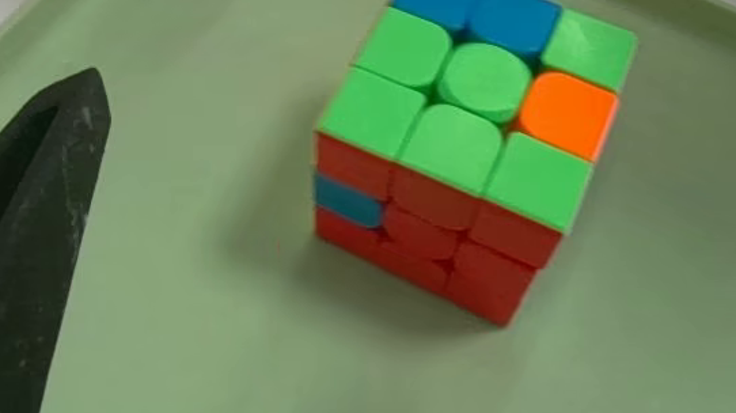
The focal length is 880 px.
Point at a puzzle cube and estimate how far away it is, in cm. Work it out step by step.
Position in the image: (477, 136)
Endpoints: (347, 74), (584, 188)
Span in the image = sqrt((584 - 347)^2 + (188 - 74)^2) = 263 px
Actual span: about 5.5 cm
Depth = focal length * actual span / span in the image = 880 * 5.5 / 263 = 18.4 cm
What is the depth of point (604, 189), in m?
0.242
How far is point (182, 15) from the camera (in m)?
0.267
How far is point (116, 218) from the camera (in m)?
0.231
